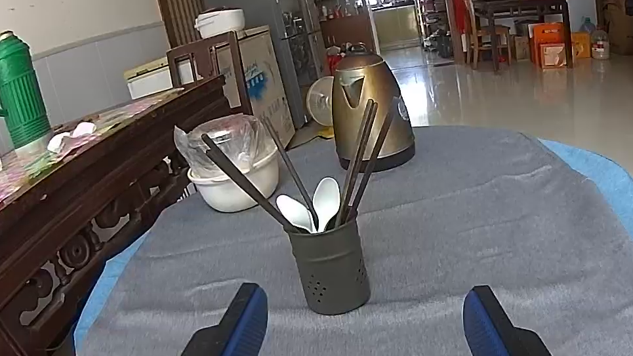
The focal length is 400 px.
To touch the cup and then the green jug, should the gripper travel to the left or right?
Options: right | left
left
After a left-right flip of the image, is the brass kettle to the right or left of the green jug?
Options: right | left
left
Does `assert z(the brass kettle) <= z(the cup)` pass, with z the distance along the camera's optical axis?
Options: yes | no
no
With y pointing up, when moving the mouse from the brass kettle to the cup, is the vertical offset positive or negative?
Options: positive | negative
negative
